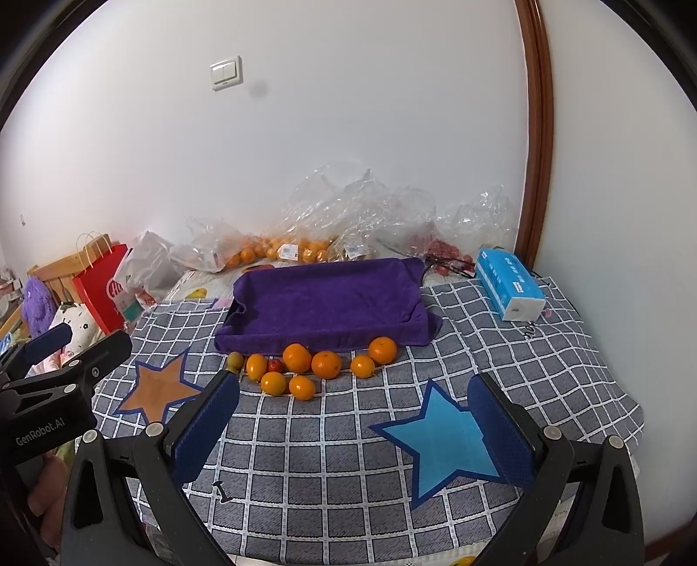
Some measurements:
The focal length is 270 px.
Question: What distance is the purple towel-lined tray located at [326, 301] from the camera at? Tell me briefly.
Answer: About 499 millimetres.

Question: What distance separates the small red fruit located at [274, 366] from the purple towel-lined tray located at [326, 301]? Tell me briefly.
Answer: Close to 176 millimetres.

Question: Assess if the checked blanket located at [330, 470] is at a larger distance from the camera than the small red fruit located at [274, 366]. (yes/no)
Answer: No.

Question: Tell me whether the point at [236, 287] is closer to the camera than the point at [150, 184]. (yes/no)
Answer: Yes.

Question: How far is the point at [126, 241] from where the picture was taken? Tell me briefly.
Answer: 711 millimetres from the camera.

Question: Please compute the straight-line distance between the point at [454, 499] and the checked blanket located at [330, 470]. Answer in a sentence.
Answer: That's roughly 139 millimetres.

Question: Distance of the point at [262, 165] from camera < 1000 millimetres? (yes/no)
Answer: Yes.

